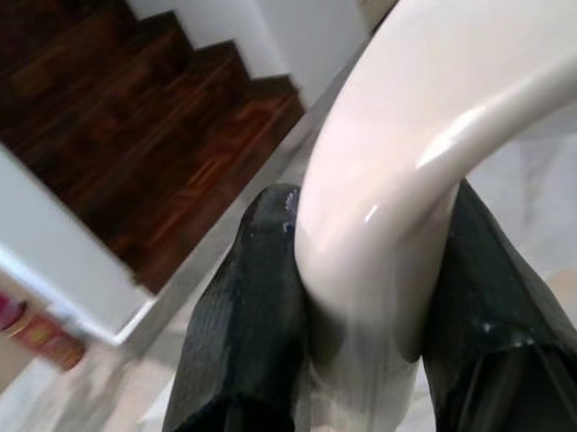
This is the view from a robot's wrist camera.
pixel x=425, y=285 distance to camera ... 6.1cm.
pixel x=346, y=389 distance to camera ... 7.7cm.
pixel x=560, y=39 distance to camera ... 5.5cm.
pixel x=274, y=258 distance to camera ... 6.4cm.
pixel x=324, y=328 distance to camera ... 6.6cm.
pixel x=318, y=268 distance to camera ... 5.9cm.
